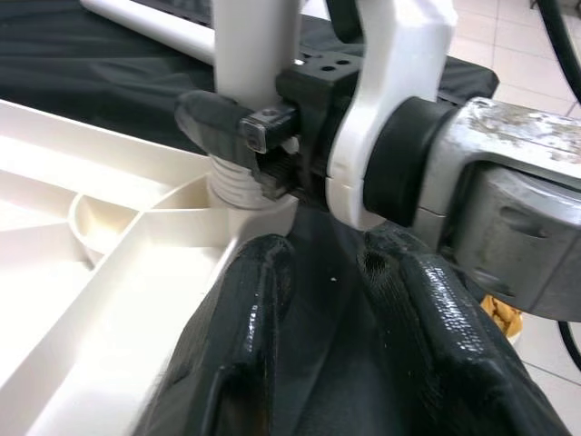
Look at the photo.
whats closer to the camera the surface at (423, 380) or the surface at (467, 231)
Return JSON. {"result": "surface at (423, 380)"}
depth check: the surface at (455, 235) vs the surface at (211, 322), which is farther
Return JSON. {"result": "surface at (455, 235)"}
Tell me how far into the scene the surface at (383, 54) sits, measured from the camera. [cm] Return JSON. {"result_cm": 11.3}
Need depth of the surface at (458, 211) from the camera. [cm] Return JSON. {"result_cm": 11.3}
